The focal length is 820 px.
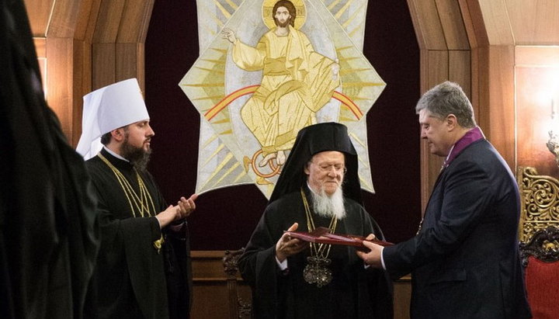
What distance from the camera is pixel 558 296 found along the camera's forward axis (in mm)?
5219

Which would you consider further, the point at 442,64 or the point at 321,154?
the point at 442,64

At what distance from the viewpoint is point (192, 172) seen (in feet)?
19.9

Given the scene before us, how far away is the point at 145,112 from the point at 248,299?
5.75 ft

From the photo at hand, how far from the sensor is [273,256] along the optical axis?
4695 mm

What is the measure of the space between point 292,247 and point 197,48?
2140mm

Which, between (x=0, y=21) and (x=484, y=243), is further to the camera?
(x=484, y=243)

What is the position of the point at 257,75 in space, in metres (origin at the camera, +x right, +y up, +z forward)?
(-0.16, 0.62, 6.09)

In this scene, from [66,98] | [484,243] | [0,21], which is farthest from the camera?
[66,98]

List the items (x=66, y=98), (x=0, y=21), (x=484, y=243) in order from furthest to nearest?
(x=66, y=98) > (x=484, y=243) > (x=0, y=21)

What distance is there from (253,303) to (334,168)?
95cm

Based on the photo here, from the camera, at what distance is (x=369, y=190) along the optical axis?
6.15 m

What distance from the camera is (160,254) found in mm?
4621

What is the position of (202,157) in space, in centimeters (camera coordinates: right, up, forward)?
(-57, 1, 605)

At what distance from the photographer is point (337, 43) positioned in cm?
614

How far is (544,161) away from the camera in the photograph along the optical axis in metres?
5.81

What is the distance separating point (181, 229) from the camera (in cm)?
487

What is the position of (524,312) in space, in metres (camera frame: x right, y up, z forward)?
(1.31, -0.82, 4.38)

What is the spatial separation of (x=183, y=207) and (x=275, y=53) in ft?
6.37

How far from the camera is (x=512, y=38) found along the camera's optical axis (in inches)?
231

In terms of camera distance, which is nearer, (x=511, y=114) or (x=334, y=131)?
(x=334, y=131)

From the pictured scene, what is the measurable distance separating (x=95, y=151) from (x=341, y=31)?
2105mm

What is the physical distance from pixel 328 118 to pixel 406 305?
4.96ft
